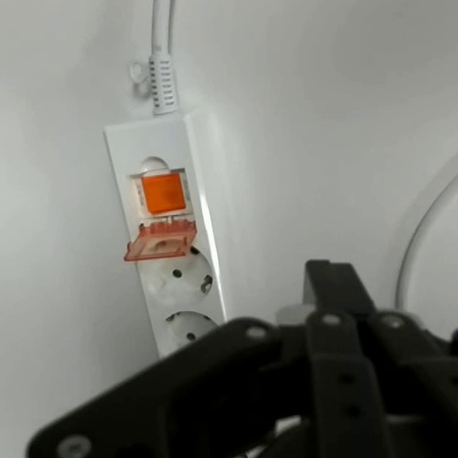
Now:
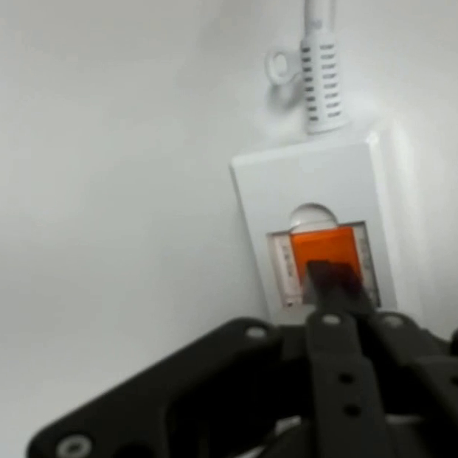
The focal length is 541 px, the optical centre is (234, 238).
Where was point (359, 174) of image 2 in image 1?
[180, 139]
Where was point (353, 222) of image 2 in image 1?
[178, 168]
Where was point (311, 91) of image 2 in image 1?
[155, 88]
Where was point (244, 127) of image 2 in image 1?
[115, 110]
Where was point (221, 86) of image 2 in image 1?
[99, 81]
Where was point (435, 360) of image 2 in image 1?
on the gripper
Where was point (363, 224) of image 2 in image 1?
[183, 170]
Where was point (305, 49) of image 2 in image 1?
[151, 62]
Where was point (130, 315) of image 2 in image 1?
[30, 245]
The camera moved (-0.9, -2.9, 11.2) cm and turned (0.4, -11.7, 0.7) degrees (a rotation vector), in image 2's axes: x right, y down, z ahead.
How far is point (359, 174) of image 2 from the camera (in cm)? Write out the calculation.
Same point in image 1: (180, 139)
Lens distortion: small
With the camera's turn undone = (180, 139) rotated by (-0.4, 11.7, -0.7) degrees = (290, 143)
Parallax in x = 290 - 359 = -69 px
Pixels from centre = 290 - 234 = 56 px
Depth = (focal length * move right - pixels from centre * move ahead) / parallax = (541 * (-0.9) - 56 * 11.2) / (-69) = (-486.9 - 627.2) / (-69) = -1114.1 / (-69) = 16.1 cm
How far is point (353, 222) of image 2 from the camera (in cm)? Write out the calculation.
Same point in image 1: (178, 168)
Lens distortion: small
With the camera's turn undone = (178, 168) rotated by (-0.4, 11.7, -0.7) degrees = (288, 172)
Parallax in x = 288 - 353 = -65 px
Pixels from centre = 288 - 234 = 54 px
Depth = (focal length * move right - pixels from centre * move ahead) / parallax = (541 * (-0.9) - 54 * 11.2) / (-65) = (-486.9 - 604.8) / (-65) = -1091.7 / (-65) = 16.8 cm
